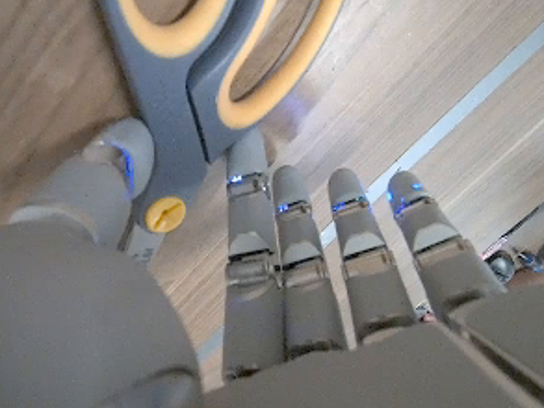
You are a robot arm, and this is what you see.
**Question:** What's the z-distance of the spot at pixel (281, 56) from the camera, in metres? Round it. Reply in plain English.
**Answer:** The spot at pixel (281, 56) has a depth from the camera of 0.16m.

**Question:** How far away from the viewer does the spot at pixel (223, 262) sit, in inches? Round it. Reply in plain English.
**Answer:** Looking through the camera, the spot at pixel (223, 262) is about 9in away.

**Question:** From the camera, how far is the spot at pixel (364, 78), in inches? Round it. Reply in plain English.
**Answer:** The estimated depth of the spot at pixel (364, 78) from the camera is 8in.

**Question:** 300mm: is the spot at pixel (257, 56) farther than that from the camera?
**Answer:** No.

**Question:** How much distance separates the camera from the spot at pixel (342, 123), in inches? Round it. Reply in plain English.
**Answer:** In camera coordinates, the spot at pixel (342, 123) has a depth of 8in.

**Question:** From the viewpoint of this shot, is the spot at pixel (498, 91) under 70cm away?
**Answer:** Yes.

